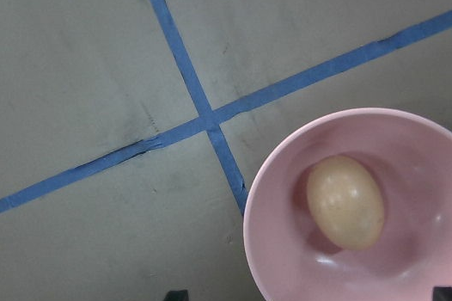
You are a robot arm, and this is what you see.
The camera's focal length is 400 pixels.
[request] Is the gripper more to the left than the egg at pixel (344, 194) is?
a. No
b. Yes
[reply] b. Yes
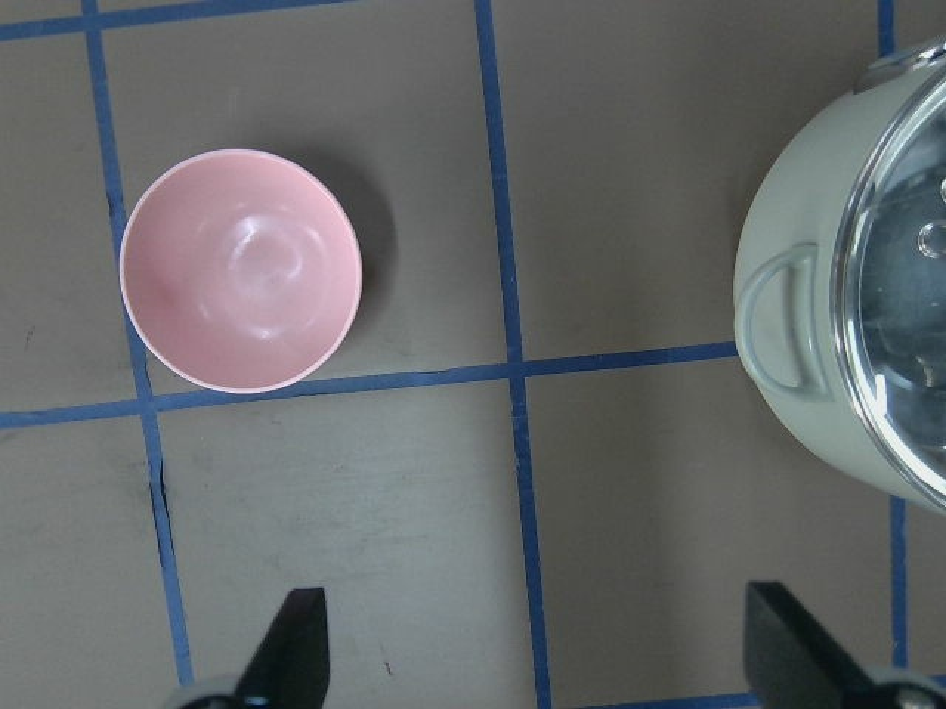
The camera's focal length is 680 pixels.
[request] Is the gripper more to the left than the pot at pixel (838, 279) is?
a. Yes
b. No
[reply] a. Yes
